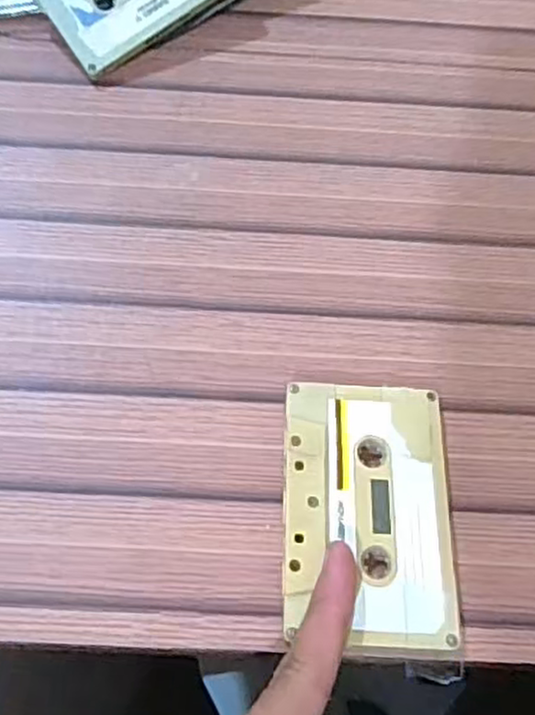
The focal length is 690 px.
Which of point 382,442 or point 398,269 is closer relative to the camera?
point 382,442

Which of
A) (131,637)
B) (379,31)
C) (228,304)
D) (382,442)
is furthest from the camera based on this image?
(379,31)

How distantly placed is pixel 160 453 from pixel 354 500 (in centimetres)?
8.1

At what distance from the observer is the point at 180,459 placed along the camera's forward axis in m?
0.281

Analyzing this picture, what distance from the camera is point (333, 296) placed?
316 mm

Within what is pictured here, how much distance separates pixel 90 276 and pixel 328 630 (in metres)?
0.182

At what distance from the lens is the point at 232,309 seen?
31.0cm

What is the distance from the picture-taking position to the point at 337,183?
0.343 m

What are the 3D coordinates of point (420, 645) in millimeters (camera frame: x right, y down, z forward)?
(55, 103, 250)

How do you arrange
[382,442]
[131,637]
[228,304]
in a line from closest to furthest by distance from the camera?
[131,637], [382,442], [228,304]

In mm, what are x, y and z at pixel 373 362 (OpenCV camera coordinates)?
(46, 2, 303)

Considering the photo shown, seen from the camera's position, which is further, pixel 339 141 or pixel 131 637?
pixel 339 141

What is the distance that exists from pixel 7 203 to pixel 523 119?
0.269 m

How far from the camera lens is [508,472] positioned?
28.9cm

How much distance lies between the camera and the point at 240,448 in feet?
0.933

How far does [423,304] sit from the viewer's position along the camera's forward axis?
317 mm

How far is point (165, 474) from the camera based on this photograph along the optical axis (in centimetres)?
27.9

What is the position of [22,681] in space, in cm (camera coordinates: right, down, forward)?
(-15.2, 20.0, 42.2)

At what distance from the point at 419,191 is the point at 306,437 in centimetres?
14.6

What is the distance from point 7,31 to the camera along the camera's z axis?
36.6cm

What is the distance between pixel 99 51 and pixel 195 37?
55mm

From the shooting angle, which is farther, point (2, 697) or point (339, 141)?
point (2, 697)

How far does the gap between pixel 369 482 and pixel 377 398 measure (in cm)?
3.6
